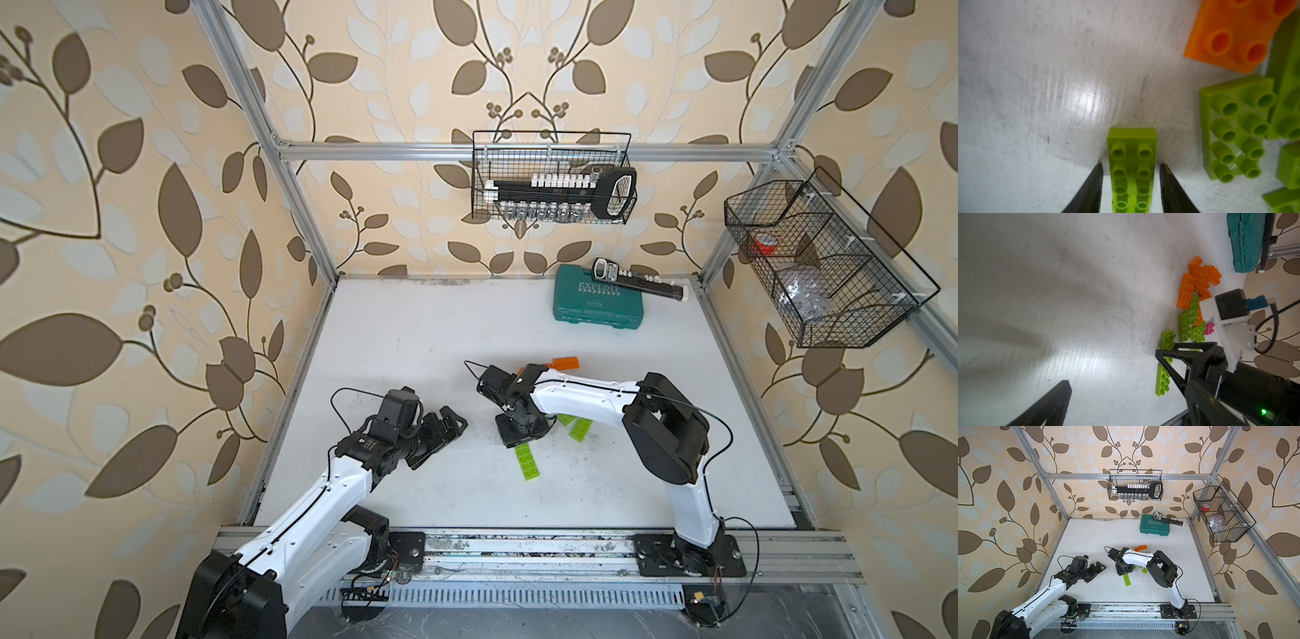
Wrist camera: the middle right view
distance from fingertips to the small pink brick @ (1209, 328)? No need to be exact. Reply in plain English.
13 inches, roughly.

